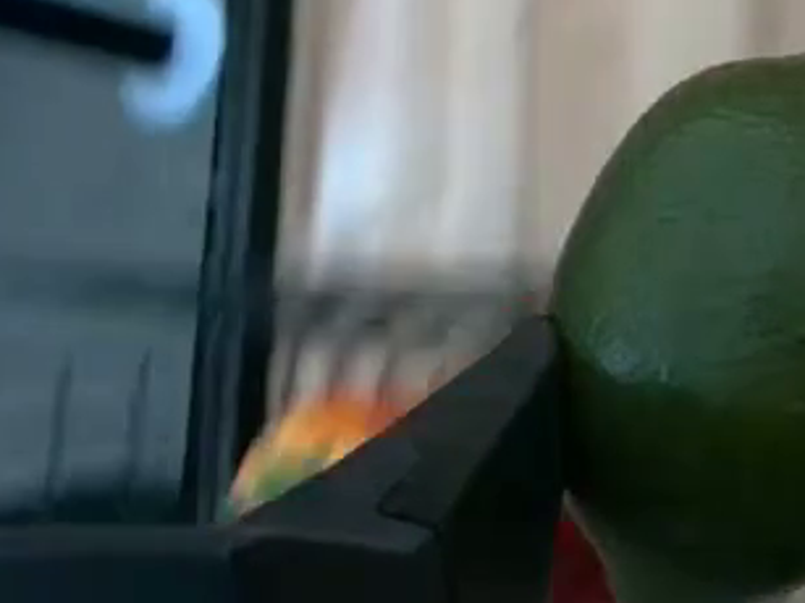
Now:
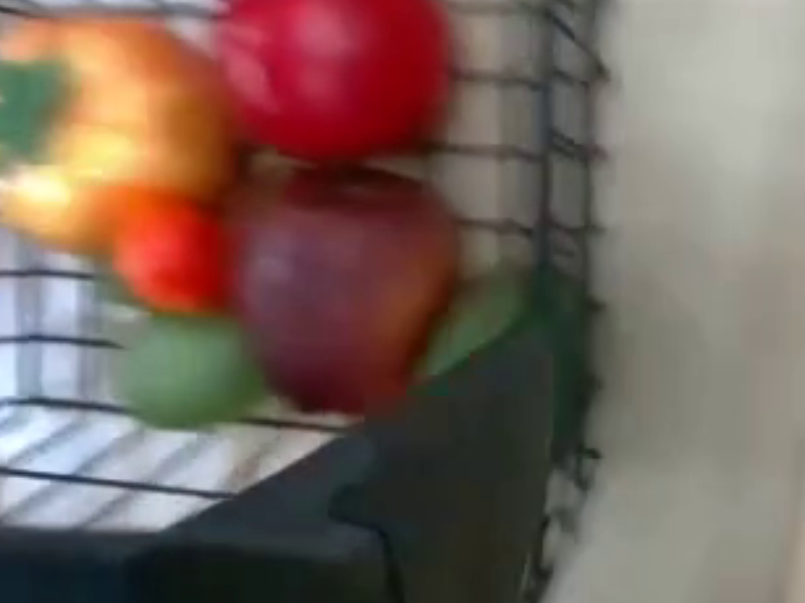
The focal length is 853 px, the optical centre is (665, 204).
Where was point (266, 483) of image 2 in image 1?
on the gripper
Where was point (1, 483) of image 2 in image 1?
out of view
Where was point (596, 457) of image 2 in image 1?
out of view
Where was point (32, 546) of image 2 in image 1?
on the gripper
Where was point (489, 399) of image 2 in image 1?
on the gripper
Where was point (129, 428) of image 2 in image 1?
out of view
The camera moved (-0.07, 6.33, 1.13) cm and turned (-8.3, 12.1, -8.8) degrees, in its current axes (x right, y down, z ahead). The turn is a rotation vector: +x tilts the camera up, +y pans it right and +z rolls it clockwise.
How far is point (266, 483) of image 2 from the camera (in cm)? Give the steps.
In image 1: it moves with the camera, so can't triangulate
Estimated depth ≈ 6.5 cm
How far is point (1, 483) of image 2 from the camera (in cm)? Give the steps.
In image 1: out of view, so can't triangulate
Estimated depth ≈ 33.9 cm
